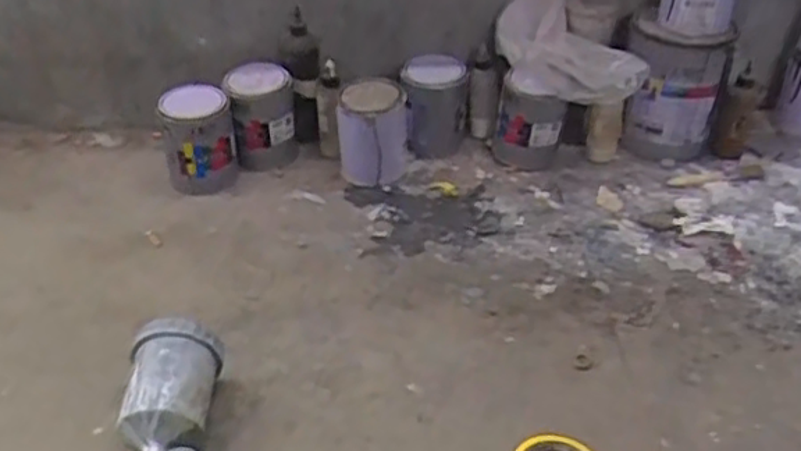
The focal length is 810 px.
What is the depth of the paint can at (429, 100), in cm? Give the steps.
Edges: (433, 54), (433, 158)
Real span ≈ 17.4 cm
Span in the image = 158 − 54 = 104 px
Depth = focal length × real span / span in the image = 810 × 17.4 / 104 = 135.5 cm
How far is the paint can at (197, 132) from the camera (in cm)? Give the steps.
Edges: (188, 84), (207, 194)
Real span ≈ 17.2 cm
Span in the image = √((207 − 188)² + (194 − 84)²) = 112 px
Depth = focal length × real span / span in the image = 810 × 17.2 / 112 = 124.4 cm
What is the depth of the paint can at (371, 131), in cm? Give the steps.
Edges: (371, 77), (371, 187)
Real span ≈ 17.6 cm
Span in the image = 187 − 77 = 110 px
Depth = focal length × real span / span in the image = 810 × 17.6 / 110 = 129.6 cm
